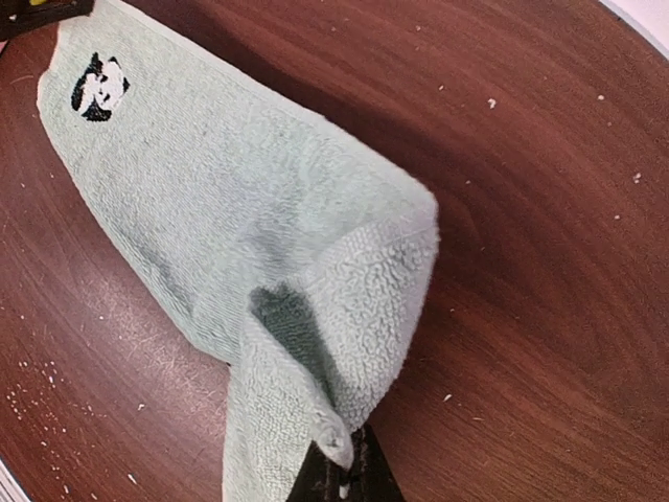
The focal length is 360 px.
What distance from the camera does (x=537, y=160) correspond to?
182 mm

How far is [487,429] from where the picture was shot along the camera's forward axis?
17.2 cm

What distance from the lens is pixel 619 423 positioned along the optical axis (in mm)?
160

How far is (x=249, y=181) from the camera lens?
187mm

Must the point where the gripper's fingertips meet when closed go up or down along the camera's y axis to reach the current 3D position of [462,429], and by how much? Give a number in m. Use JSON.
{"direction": "down", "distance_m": 0.047}

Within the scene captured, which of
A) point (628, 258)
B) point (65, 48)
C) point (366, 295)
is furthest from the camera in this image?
point (65, 48)

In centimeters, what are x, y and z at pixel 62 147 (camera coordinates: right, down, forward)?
(-22.0, -8.0, 21.3)

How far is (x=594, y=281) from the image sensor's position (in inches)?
6.76

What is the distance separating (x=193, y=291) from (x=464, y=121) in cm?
18.2

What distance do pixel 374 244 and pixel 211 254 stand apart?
106mm

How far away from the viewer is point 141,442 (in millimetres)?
196

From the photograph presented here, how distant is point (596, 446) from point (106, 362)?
1.099 ft

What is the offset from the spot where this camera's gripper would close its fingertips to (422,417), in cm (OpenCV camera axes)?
(4.4, 3.9, 8.6)

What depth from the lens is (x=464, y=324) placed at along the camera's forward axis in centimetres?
18.0

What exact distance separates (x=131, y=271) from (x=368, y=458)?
0.655 ft

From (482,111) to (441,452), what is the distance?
20.0 cm

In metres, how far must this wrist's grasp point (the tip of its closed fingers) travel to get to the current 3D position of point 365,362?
0.032

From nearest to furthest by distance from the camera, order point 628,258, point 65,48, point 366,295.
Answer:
point 366,295 → point 628,258 → point 65,48

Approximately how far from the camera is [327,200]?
0.177m

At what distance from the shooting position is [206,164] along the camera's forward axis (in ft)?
0.631

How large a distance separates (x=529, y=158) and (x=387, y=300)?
0.134 meters

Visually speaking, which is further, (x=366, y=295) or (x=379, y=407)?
(x=379, y=407)

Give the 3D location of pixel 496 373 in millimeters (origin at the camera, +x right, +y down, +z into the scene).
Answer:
(86, 69, 175)

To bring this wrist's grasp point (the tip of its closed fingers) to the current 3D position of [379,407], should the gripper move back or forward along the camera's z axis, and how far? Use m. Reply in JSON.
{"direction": "forward", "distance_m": 0.089}

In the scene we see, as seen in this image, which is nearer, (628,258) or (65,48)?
(628,258)

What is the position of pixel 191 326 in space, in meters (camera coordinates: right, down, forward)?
(-0.084, 0.044, 0.188)
